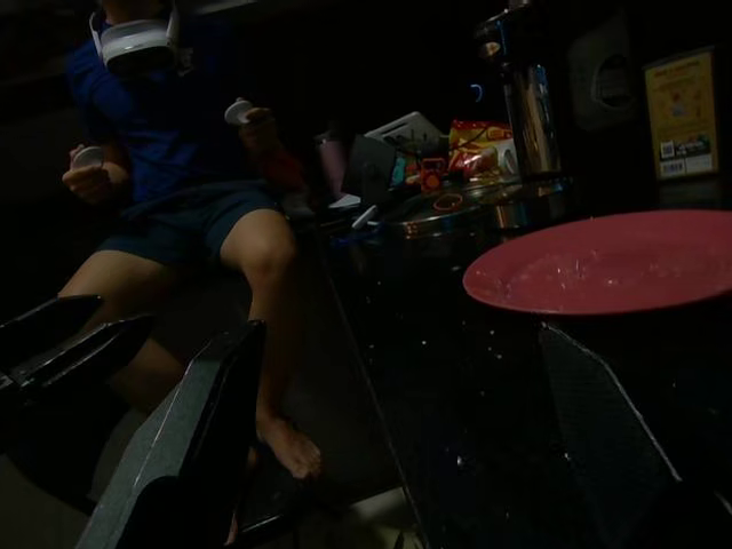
Query: please estimate depth for the plate at pixel <605, 261>
Result: 36.9 cm
Query: Find the depth of pixel <384, 211>.
Result: 101.8 cm
Query: Which has the larger distance to the camera, pixel <506, 458> or pixel <150, 177>?
Result: Pixel <150, 177>
Query: Along the viewing direction, how far away is pixel <95, 160>?
Result: 105.1 cm
Query: Does pixel <148, 196> appear deeper in the image than pixel <626, 76>? Write 1 for yes and 0 for no.
Result: 1
